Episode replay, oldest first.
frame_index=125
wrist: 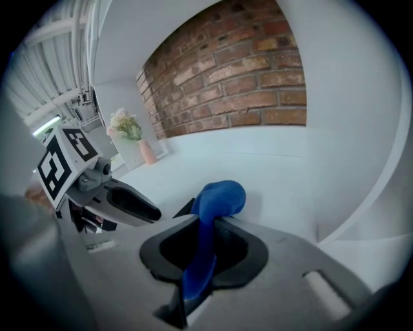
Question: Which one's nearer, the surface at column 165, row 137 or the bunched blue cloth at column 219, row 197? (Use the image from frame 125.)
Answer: bunched blue cloth at column 219, row 197

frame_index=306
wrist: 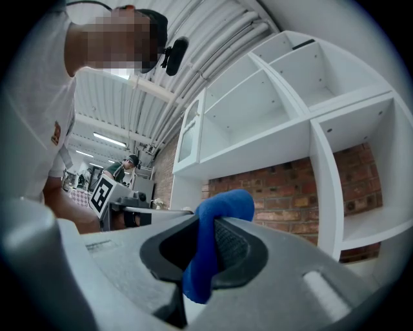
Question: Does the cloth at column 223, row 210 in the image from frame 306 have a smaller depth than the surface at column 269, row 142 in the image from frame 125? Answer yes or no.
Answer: yes

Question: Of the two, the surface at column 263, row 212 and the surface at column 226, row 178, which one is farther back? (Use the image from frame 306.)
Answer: surface at column 226, row 178

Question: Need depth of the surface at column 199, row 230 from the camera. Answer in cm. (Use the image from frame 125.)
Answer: 9.6

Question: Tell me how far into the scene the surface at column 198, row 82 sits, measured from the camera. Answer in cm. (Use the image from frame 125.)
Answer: 32.2

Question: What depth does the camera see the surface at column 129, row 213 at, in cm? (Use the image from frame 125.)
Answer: 10.0

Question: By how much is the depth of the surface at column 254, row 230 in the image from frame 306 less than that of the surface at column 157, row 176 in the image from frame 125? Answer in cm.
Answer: 25.8

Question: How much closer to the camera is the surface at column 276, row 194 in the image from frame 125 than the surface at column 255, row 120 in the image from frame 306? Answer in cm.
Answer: 38.7

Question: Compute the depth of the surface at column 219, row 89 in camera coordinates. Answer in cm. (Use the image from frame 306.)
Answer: 65.5

